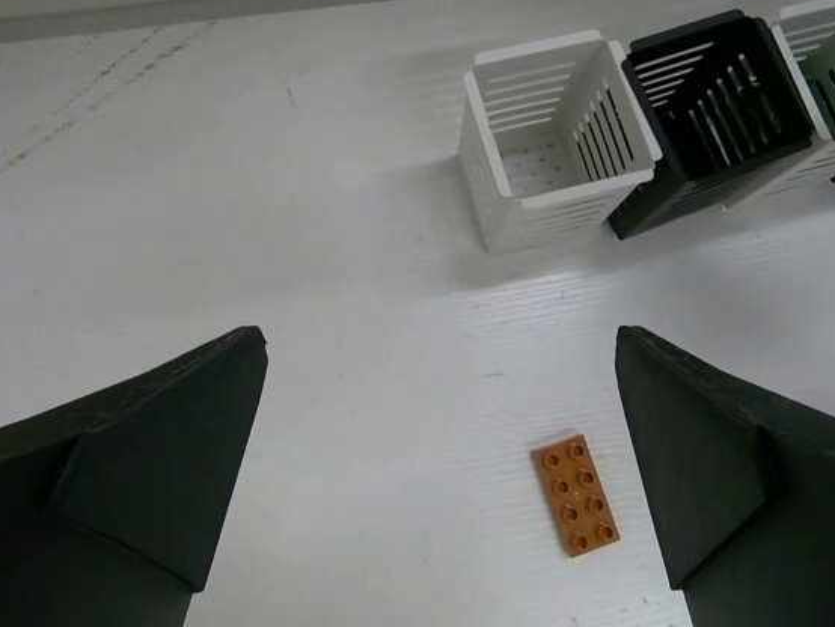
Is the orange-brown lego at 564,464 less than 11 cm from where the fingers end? No.
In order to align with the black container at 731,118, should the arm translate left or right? right
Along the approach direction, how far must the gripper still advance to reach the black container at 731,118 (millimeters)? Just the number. 214
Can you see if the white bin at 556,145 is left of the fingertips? No.
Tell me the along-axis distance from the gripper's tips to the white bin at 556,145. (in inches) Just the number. 9.4
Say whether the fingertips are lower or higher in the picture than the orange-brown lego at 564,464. Higher.
